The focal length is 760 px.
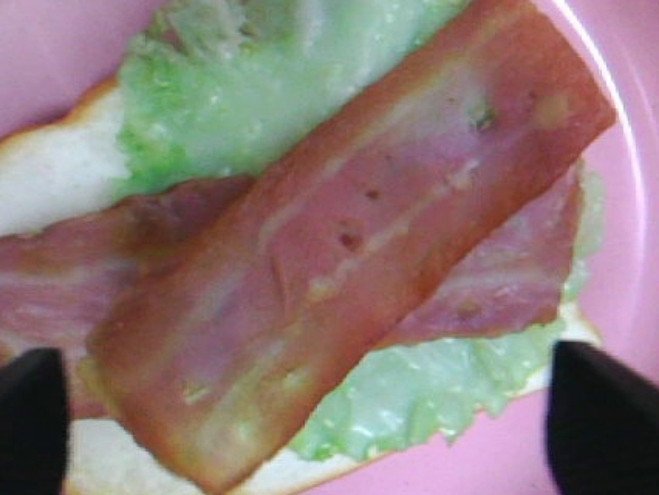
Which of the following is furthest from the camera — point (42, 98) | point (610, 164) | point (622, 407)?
point (610, 164)

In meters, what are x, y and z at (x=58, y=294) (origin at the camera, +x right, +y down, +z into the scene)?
(-0.057, 0.010, 0.159)

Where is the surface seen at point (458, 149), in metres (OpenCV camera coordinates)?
(0.026, -0.020, 0.156)

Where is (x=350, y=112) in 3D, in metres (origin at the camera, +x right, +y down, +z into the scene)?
(0.004, -0.029, 0.161)

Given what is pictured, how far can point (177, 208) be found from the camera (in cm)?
16.0

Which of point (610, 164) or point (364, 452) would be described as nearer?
point (364, 452)

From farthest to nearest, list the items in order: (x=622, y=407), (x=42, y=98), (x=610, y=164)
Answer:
1. (x=610, y=164)
2. (x=42, y=98)
3. (x=622, y=407)

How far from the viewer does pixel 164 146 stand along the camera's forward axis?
0.16 metres

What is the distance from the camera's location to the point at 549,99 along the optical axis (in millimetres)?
160

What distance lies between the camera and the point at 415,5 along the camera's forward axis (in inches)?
6.74

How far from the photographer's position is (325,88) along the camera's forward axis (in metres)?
0.17

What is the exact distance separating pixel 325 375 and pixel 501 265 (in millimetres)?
53

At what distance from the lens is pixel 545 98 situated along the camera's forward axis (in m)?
0.16

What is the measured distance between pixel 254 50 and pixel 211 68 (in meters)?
0.01

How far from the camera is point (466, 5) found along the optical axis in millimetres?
172

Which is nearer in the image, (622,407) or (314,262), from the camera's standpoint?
(622,407)

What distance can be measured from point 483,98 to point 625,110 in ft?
0.21

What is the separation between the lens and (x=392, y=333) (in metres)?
0.18

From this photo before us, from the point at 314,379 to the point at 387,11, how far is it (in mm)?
83

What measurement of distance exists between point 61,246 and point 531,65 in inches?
4.15

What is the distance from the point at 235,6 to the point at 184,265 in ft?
0.20

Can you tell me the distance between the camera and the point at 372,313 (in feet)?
0.49
